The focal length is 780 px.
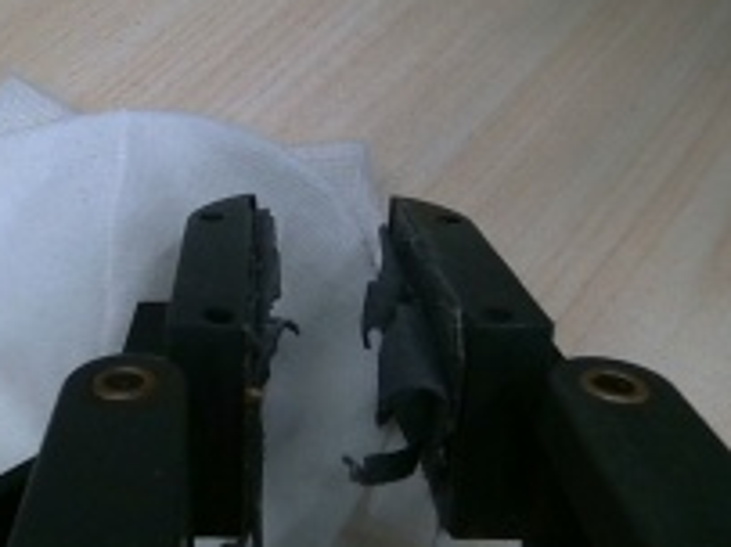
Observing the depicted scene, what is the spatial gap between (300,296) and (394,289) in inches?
0.54

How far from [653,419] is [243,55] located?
96mm

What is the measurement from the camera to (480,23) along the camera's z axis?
0.145 meters

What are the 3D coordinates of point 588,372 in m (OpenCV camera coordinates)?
(0.019, 0.009, 0.073)

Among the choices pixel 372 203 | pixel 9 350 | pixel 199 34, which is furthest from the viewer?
pixel 199 34

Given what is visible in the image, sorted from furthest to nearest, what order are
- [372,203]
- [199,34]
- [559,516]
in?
[199,34]
[372,203]
[559,516]

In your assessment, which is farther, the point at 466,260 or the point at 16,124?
the point at 16,124

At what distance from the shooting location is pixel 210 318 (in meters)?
0.072

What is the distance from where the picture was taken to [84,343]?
0.094 metres

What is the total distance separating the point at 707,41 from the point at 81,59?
0.370ft

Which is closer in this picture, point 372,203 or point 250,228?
point 250,228

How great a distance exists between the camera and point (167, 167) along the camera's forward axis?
0.104 meters

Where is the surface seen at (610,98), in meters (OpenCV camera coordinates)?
(0.041, -0.030, 0.140)

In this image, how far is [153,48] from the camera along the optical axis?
0.444 ft

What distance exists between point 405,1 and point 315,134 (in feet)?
0.114

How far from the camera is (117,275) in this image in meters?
0.097

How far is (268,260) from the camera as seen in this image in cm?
8.8

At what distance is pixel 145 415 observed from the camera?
63 mm

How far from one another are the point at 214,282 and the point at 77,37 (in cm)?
8.3

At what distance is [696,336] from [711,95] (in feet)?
0.151

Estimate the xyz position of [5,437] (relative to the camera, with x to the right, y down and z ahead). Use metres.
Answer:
(-0.043, 0.020, 0.089)

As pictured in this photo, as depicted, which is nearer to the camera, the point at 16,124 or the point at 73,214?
the point at 73,214

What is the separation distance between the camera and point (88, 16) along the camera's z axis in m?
0.137
